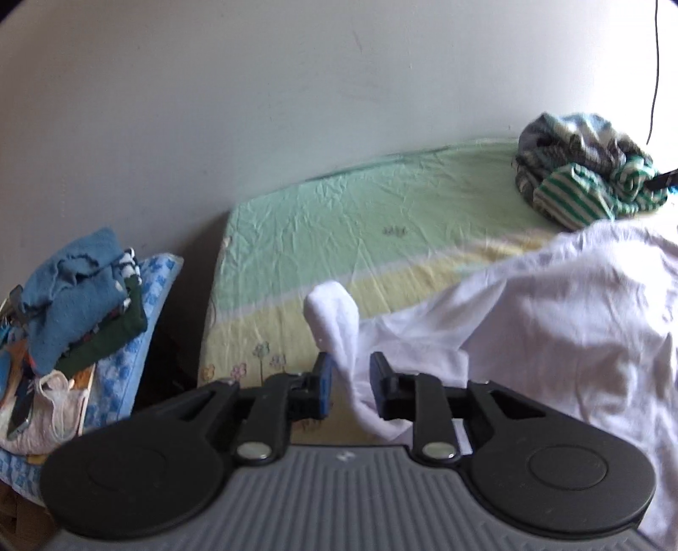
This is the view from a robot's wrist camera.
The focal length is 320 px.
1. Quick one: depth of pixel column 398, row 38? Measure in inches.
15.5 in
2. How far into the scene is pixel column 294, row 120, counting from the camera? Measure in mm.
463 mm
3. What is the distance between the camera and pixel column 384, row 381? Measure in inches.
4.0 in
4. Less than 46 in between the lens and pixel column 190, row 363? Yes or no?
yes
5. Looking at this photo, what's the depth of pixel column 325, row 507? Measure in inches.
1.8 in
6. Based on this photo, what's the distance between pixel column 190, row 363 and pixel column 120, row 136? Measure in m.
0.520 m
